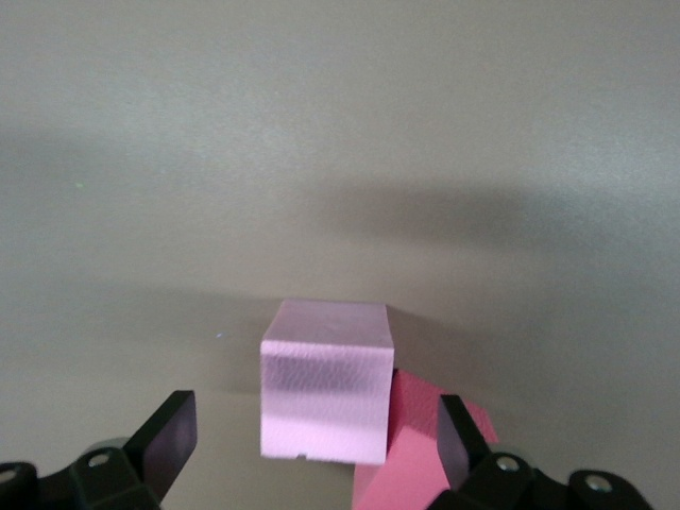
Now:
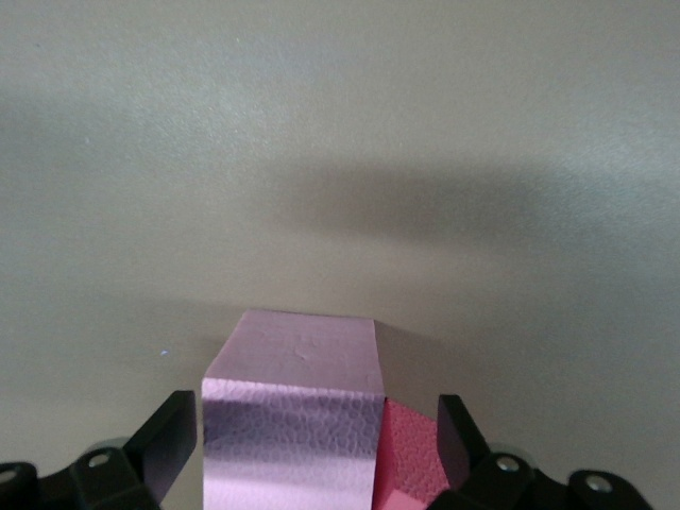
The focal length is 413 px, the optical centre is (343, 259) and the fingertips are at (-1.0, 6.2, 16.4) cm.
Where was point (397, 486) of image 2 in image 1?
[406, 424]
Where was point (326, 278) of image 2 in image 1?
[347, 272]
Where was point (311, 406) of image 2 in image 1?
[341, 359]
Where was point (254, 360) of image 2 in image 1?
[296, 330]
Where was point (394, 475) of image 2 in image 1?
[404, 418]
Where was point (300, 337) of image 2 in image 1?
[328, 316]
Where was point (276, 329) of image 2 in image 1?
[310, 311]
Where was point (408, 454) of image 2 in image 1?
[415, 405]
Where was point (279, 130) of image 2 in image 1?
[309, 158]
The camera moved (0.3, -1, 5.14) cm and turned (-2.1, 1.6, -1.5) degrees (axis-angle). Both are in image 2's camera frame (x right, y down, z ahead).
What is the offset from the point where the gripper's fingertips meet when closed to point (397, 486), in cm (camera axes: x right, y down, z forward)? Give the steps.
In image 1: (406, 424)
Lens distortion: small
Without the rotation = (406, 424) rotated by (2.1, -1.6, 1.5) degrees = (389, 408)
Parallax in y = 408 - 486 = -78 px
Pixels from centre = 408 - 259 = 149 px
Depth = (focal length * move down - pixels from centre * move ahead) / parallax = (413 * (-1) - 149 * 5.14) / (-78) = (-413 - 765.86) / (-78) = -1178.86 / (-78) = 15.1 cm
Right of the camera = (x - centre x) * depth / focal length = (397 - 343) * 15.1 / 413 = 2.0 cm
Down from the camera = (y - centre y) * depth / focal length = (486 - 259) * 15.1 / 413 = 8.3 cm
Offset = (right, down, depth) - fingertips = (2.0, 8.3, 15.1) - (-1.0, 6.2, 16.4) = (3.0, 2.1, -1.3) cm
Is that point where the fingertips would close? no
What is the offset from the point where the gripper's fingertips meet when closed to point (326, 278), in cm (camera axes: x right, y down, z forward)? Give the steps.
In image 1: (347, 272)
Lens distortion: small
Without the rotation = (347, 272) rotated by (2.1, -1.6, 1.5) degrees = (335, 257)
Parallax in y = 257 - 278 = -21 px
Pixels from centre = 257 - 259 = -2 px
Depth = (focal length * move down - pixels from centre * move ahead) / parallax = (413 * (-1) - (-2) * 5.14) / (-21) = (-413 - (-10.28)) / (-21) = -402.72 / (-21) = 19.2 cm
Right of the camera = (x - centre x) * depth / focal length = (326 - 343) * 19.2 / 413 = -0.8 cm
Down from the camera = (y - centre y) * depth / focal length = (278 - 259) * 19.2 / 413 = 0.9 cm
Offset = (right, down, depth) - fingertips = (-0.8, 0.9, 19.2) - (-1.0, 6.2, 16.4) = (0.2, -5.3, 2.8) cm
Is that point where the fingertips would close? no
